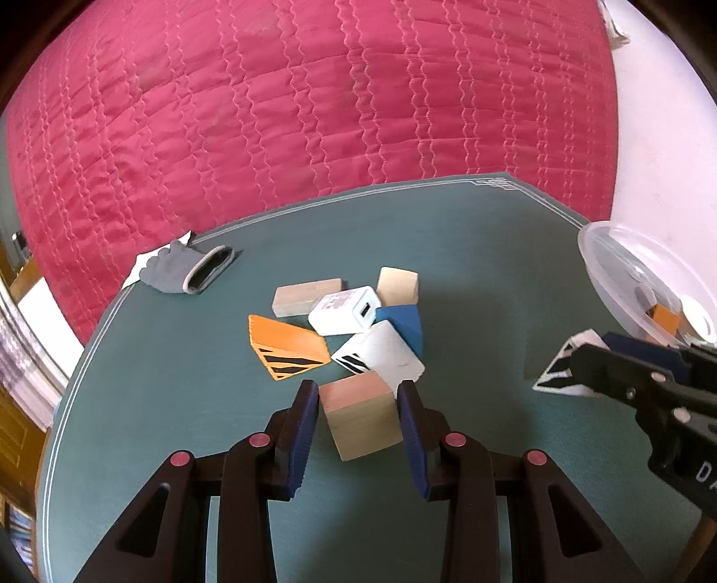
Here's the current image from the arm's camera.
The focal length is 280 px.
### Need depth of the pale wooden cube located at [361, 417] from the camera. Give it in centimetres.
11.1 centimetres

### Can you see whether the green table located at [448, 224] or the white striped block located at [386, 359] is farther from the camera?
The green table

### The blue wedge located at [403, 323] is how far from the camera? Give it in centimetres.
16.7 centimetres

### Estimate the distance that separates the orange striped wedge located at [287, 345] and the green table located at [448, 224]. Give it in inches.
9.8 inches

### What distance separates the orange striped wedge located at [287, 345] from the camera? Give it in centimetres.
17.5 centimetres

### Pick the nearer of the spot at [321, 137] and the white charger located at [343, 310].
The white charger located at [343, 310]

